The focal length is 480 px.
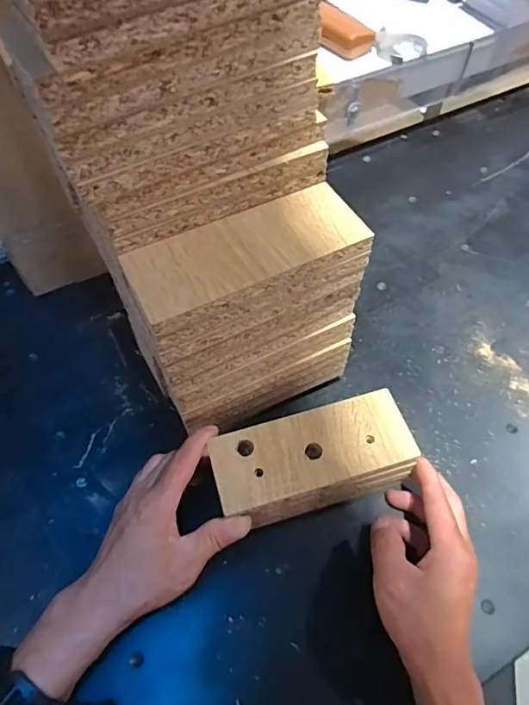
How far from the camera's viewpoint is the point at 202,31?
0.244 meters

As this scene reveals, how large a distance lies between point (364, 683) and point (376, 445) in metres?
0.176

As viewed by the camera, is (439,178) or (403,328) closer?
(403,328)

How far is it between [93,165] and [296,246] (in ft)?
0.443

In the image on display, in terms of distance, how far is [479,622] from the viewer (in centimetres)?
38.1

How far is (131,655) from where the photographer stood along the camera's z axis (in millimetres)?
367

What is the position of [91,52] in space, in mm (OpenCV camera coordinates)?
(-80, -139, 221)

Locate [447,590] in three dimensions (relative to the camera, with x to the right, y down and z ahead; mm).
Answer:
(125, 162, 325)

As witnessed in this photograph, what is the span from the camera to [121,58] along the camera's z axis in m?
0.232

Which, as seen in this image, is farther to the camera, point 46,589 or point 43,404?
point 43,404

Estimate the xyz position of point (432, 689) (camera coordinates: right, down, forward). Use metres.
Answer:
(0.110, 0.220, 0.312)

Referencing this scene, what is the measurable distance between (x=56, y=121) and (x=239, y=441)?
261 millimetres

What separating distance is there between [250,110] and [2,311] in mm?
401

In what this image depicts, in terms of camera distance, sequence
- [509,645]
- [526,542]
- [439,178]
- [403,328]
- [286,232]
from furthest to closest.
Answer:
[439,178] → [403,328] → [526,542] → [509,645] → [286,232]

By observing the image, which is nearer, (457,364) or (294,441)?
(294,441)

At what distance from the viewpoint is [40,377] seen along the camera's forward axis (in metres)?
0.504

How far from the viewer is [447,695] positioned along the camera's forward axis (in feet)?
1.021

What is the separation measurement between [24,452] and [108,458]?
8.3 cm

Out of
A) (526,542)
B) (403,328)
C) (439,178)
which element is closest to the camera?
(526,542)

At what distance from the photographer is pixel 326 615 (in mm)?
384

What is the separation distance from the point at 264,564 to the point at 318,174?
12.47 inches

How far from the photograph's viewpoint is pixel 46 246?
51.8 centimetres

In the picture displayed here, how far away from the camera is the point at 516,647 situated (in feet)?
1.209
